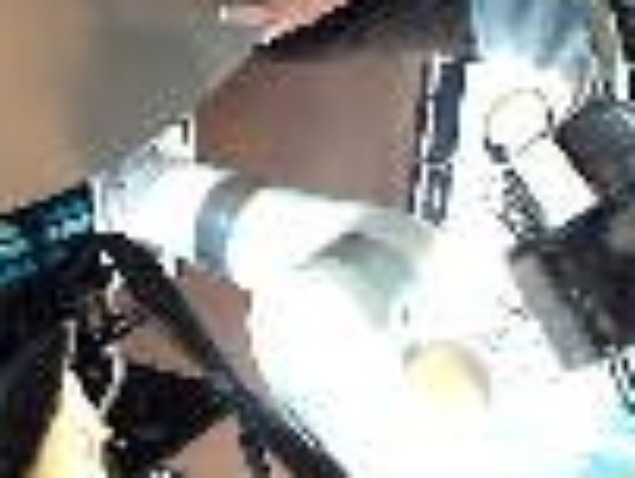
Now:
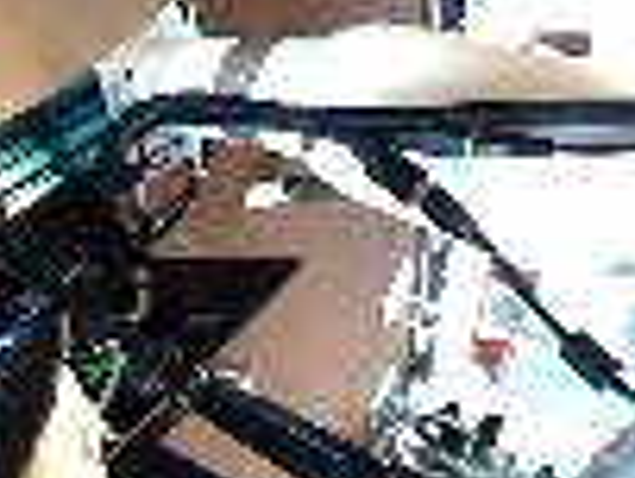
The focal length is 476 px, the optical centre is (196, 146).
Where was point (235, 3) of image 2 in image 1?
[235, 109]
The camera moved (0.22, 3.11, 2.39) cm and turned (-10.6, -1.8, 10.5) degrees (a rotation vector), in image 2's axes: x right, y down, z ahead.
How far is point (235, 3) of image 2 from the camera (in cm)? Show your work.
Match in image 1: (235, 109)
Lens distortion: small
Without the rotation = (235, 109) rotated by (10.6, 1.8, -10.5) degrees = (236, 10)
Parallax in y = 10 - 3 = 7 px, too small to triangulate
Depth ≈ 163.2 cm
